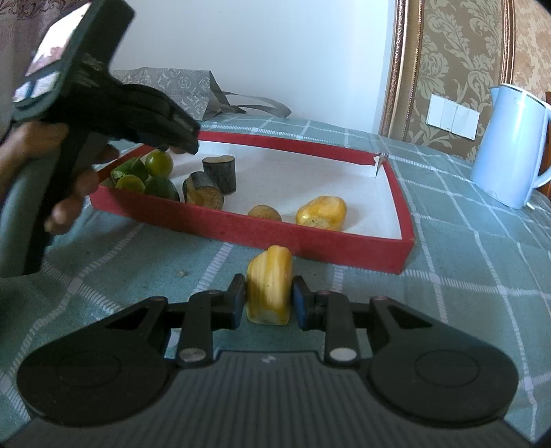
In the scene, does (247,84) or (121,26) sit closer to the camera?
(121,26)

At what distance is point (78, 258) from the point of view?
17.6 cm

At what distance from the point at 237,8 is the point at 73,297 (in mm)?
880

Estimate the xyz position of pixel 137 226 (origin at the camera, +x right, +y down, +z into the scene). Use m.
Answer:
(-0.123, 0.008, 0.221)

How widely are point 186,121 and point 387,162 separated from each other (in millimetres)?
251

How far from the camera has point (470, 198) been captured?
0.339m

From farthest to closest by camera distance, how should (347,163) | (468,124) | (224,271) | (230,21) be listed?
1. (230,21)
2. (468,124)
3. (347,163)
4. (224,271)

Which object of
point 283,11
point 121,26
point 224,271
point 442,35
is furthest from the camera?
point 283,11

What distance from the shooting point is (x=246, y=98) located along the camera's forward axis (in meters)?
0.595

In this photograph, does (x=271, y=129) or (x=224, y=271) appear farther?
(x=271, y=129)

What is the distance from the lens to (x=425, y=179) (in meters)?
0.374

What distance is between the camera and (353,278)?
0.612ft

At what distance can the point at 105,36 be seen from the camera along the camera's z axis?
10.3 cm

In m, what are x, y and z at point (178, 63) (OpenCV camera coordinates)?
(-0.322, -0.556, 0.762)

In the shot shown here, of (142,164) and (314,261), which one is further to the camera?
(142,164)

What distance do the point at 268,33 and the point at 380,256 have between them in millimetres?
773

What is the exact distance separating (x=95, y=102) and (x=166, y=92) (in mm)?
484

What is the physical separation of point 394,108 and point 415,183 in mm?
360

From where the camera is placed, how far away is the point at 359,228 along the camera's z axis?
0.238 metres

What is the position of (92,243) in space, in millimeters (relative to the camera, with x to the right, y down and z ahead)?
(-160, 23, 195)

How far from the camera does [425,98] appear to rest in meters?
0.560

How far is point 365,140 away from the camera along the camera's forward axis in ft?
1.710

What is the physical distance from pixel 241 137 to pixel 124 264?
0.248 meters
